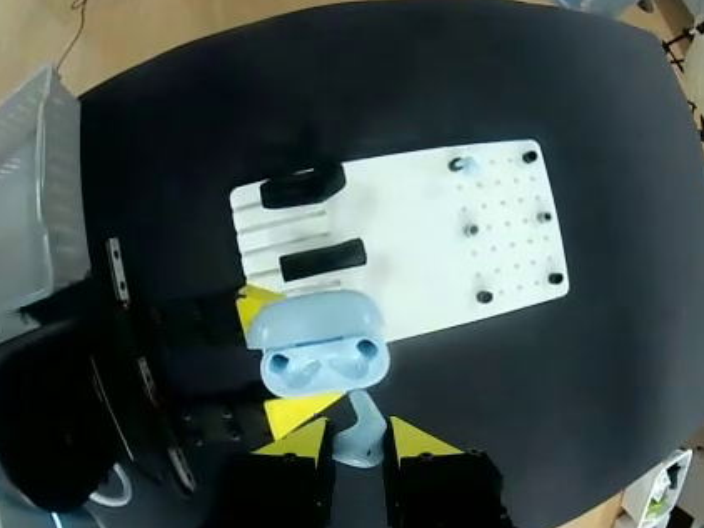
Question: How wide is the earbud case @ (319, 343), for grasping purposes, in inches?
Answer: 1.7

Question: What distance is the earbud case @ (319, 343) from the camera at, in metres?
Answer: 0.117

